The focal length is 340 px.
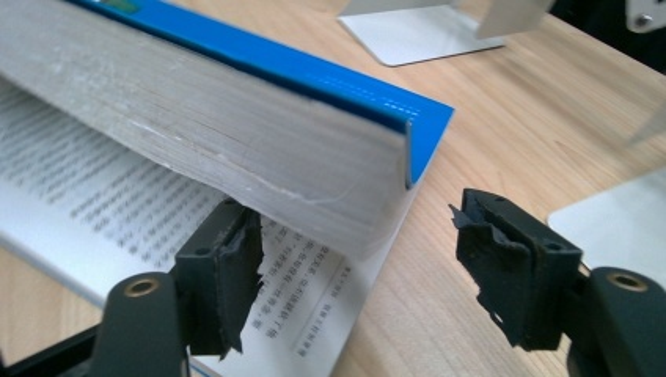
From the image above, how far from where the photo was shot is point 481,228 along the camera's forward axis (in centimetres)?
8.8

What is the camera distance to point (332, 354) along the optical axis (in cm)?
13.1

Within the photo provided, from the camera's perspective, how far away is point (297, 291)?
0.14m

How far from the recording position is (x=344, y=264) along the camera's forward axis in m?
0.15

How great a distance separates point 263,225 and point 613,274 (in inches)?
5.20

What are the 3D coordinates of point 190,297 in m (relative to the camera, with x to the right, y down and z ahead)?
(-0.028, 0.022, 0.067)

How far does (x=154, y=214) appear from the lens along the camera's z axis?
0.16 meters

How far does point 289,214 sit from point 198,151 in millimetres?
40

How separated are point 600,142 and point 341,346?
22.9cm

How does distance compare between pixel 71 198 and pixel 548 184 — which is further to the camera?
pixel 548 184

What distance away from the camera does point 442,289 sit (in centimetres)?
15.3

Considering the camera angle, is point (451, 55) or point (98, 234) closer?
point (98, 234)

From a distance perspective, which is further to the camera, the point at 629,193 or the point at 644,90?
the point at 644,90

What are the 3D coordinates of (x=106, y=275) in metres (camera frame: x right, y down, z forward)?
(-0.094, 0.036, 0.140)

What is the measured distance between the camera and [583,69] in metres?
0.30

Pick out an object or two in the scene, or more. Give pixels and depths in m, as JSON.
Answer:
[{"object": "open page", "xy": [118, 212], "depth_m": 0.159}]

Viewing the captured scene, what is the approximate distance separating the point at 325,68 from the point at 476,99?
0.12 metres

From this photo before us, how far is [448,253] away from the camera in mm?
165
